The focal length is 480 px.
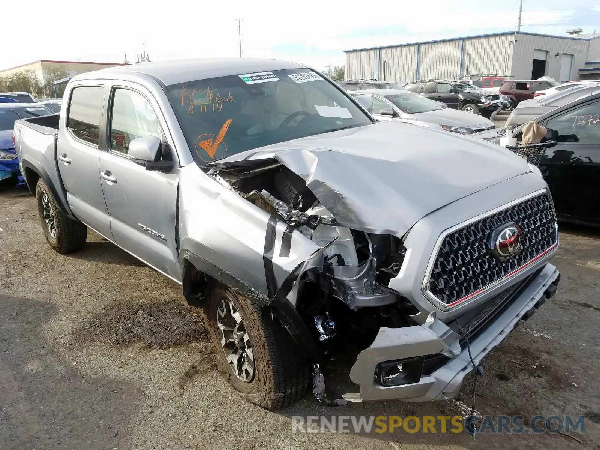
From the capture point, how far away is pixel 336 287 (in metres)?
2.27

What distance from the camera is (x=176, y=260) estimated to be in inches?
123

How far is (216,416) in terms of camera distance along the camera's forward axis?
2.79 m

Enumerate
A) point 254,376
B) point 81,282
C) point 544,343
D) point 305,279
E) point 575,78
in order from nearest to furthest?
point 305,279
point 254,376
point 544,343
point 81,282
point 575,78

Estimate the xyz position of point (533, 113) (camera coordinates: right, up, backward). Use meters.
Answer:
(3.96, 1.90, -8.09)

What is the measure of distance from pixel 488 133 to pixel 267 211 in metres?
4.30

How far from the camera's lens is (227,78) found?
350cm

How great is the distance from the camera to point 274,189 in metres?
2.73

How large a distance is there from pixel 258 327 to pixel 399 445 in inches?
38.5

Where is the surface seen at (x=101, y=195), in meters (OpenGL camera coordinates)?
(-1.61, 0.24, -3.88)

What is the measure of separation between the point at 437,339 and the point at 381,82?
550 inches

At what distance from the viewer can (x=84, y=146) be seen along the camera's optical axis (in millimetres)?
4109

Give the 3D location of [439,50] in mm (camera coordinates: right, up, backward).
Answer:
(11888, 14928, -40688)

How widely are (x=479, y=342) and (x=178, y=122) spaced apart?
7.20 ft

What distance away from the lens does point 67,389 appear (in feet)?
10.2

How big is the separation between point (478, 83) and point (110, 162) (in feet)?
89.2

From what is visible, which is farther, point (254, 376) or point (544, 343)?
point (544, 343)

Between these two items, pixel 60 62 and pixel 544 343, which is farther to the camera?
pixel 60 62

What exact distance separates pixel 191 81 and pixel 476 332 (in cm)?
248

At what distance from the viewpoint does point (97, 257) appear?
5.50 meters

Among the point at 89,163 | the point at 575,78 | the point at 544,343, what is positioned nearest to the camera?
the point at 544,343

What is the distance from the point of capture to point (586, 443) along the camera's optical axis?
2438 mm

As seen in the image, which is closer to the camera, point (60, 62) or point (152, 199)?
point (152, 199)
